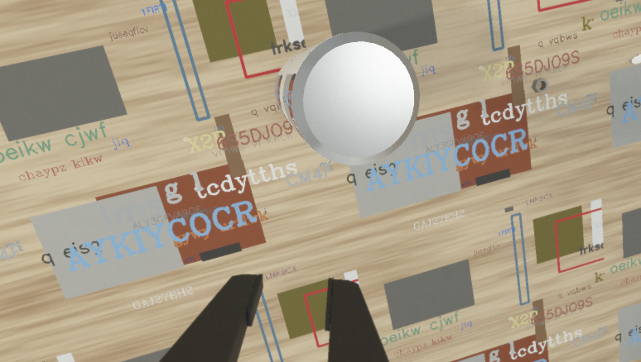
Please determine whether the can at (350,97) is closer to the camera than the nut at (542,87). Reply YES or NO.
YES.
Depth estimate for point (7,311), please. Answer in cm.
It's roughly 29.9 centimetres from the lens.
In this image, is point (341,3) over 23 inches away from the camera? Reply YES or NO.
NO.
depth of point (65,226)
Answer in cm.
Roughly 29.2 centimetres from the viewpoint.
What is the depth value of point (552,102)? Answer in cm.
The camera is 32.6 centimetres from point (552,102).
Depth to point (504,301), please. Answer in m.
That's 0.363 metres.
